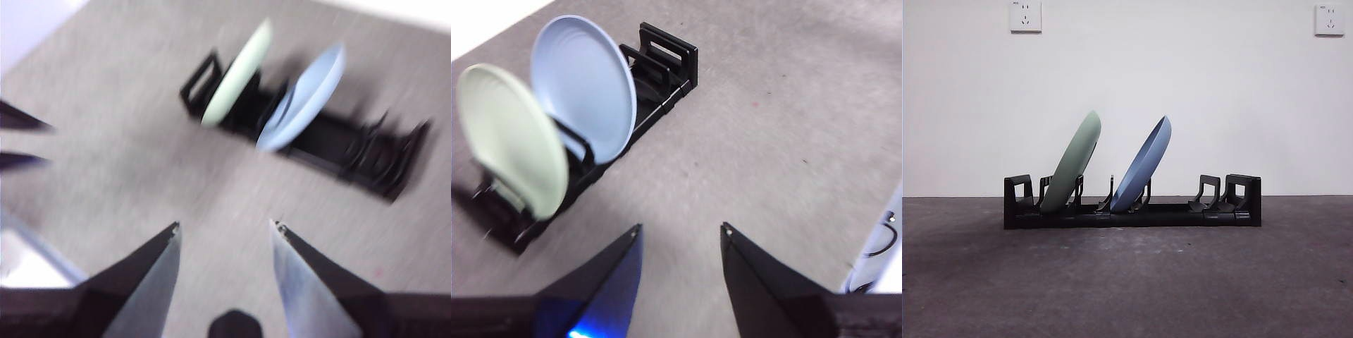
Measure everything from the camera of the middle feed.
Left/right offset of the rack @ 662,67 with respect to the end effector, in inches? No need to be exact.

I'd say 1 in to the left.

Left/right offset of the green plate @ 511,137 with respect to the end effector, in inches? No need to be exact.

I'd say 9 in to the left.

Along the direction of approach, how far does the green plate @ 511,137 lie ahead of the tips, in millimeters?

I'd say 292 mm.

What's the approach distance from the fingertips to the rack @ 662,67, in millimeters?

Around 403 mm to go.

